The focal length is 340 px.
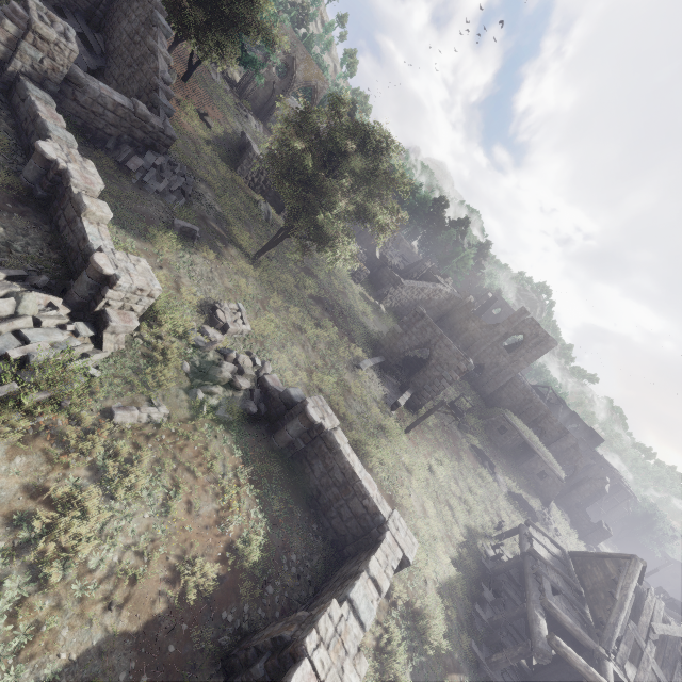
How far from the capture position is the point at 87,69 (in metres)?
17.8

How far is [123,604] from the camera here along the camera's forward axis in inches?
250

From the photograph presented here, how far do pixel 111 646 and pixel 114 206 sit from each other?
44.8ft

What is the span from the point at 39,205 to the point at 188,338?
5.81 m

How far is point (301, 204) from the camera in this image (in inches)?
619

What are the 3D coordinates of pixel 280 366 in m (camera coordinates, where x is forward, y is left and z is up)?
(15.48, 2.73, -1.14)

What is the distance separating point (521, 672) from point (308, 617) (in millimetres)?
13452

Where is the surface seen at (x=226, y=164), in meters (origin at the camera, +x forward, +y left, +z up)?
(26.33, 8.84, 13.62)

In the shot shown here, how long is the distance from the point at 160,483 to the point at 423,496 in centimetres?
1400

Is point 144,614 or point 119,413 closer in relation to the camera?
point 144,614

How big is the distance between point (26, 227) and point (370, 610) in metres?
13.4

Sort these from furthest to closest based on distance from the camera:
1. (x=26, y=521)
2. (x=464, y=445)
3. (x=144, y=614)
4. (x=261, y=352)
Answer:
1. (x=464, y=445)
2. (x=261, y=352)
3. (x=144, y=614)
4. (x=26, y=521)

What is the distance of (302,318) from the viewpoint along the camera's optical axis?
2030 centimetres

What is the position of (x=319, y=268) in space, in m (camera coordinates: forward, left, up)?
(27.27, 1.75, 5.84)

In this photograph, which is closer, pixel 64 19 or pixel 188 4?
pixel 64 19

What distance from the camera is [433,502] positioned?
1938 cm

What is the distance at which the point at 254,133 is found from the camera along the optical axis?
3778 centimetres

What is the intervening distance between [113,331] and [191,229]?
26.7 ft

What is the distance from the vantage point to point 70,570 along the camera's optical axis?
6031 millimetres

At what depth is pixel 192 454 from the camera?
9.34 m

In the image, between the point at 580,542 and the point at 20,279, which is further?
the point at 580,542

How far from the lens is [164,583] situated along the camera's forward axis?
705cm

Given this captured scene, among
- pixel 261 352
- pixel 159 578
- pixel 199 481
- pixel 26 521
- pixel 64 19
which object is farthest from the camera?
pixel 64 19
